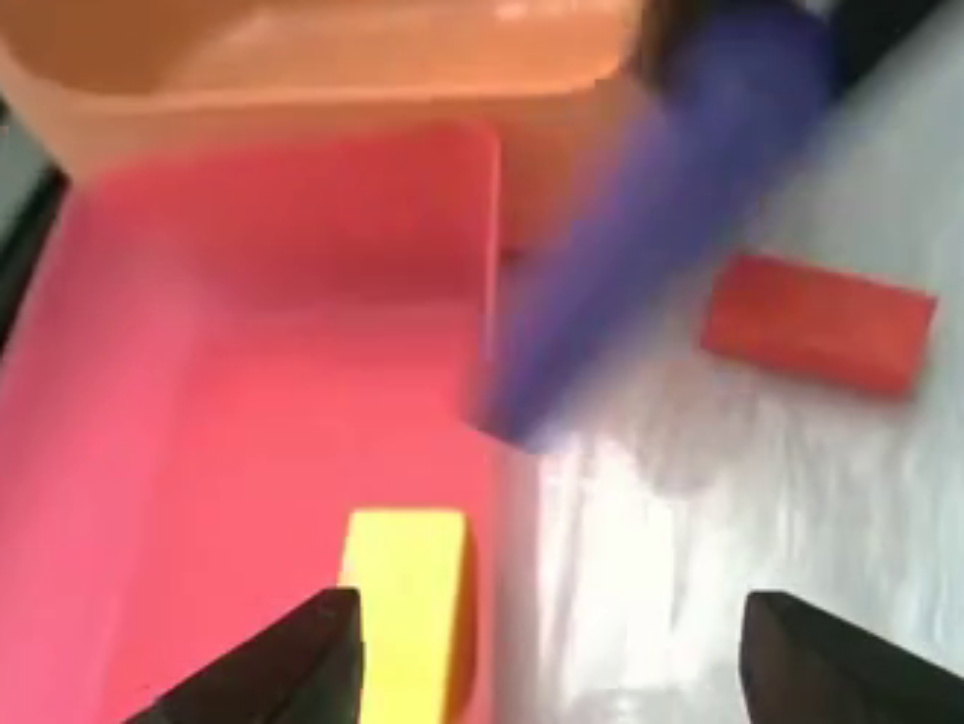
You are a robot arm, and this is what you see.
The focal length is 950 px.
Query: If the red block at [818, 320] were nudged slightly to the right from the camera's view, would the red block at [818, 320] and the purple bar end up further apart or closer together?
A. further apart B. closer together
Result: A
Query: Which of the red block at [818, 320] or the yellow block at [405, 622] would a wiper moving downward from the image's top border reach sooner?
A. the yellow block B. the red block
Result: B
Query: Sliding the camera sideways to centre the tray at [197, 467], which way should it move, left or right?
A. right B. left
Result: B
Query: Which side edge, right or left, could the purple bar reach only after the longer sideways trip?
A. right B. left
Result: B
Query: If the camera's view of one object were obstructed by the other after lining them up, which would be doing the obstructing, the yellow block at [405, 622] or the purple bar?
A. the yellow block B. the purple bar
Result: B
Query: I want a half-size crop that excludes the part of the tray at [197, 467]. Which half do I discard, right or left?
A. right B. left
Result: B
